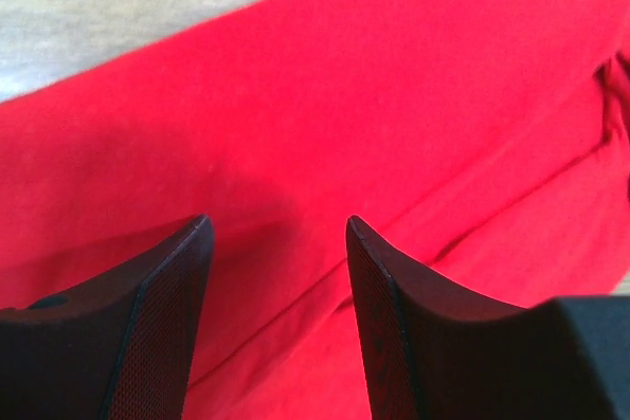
Robot, how far forward along the gripper's pointing direction is the red cloth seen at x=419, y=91 from your fingertips, in cm? Tell me briefly.

Roughly 7.1cm ahead of the tips.

hand lined up w/ the red cloth to within 3cm? True or false?

false

